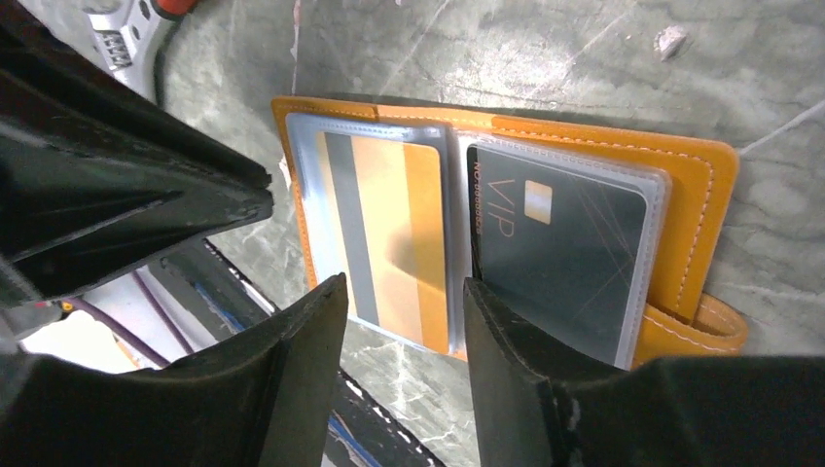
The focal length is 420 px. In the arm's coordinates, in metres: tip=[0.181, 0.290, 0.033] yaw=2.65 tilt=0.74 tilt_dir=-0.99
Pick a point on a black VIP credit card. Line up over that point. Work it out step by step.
Black VIP credit card: at (556, 221)
Spot straight below the gripper: (420, 271)
Gap right in the image ≈ 0.046 m
Gap up in the image ≈ 0.036 m
Image right, in the arm's axes = (cos(yaw), sin(yaw)) = (cos(2.65), sin(2.65)) = (-0.882, 0.472)
Image up, in the arm's axes = (-sin(yaw), cos(yaw)) = (-0.472, -0.882)
Move = gap right × image right + gap up × image up = 0.046 × (-0.882, 0.472) + 0.036 × (-0.472, -0.882) = (-0.058, -0.010) m
Goal = tip + move = (0.181, 0.290) + (-0.058, -0.010) = (0.123, 0.280) m
Length of the move = √((-0.058)² + (-0.010)²) = 0.059 m
Lined up already (within 0.02 m)? 0.059 ≥ 0.02, so no
